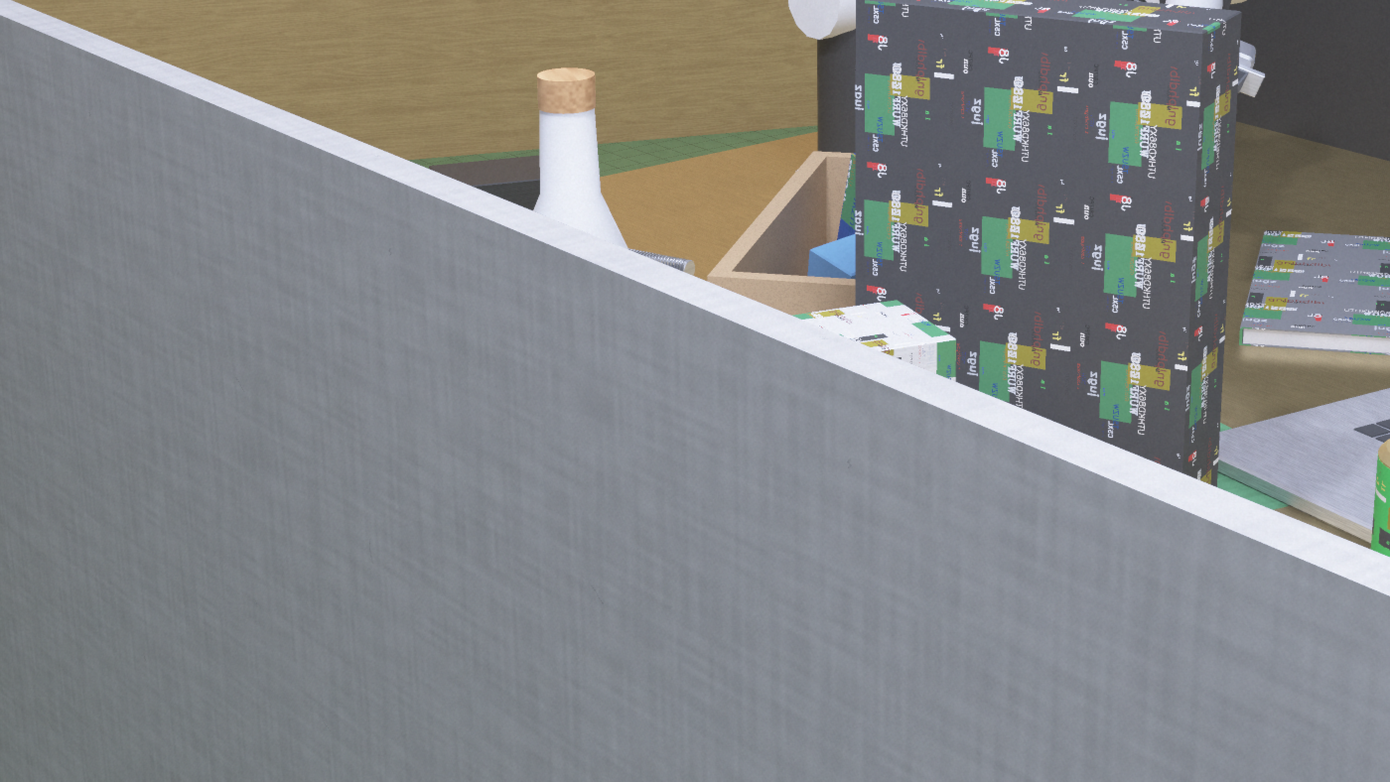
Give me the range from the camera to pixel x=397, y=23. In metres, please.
5.02 m
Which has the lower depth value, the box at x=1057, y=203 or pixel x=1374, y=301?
the box at x=1057, y=203
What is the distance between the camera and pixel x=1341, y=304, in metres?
1.91 m
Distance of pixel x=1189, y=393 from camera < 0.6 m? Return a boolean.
false
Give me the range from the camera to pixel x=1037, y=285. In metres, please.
1.46 m
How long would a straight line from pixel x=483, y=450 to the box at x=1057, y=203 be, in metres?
0.45 m
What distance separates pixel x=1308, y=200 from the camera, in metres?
2.20 m
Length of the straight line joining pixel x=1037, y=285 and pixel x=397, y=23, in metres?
3.69 m
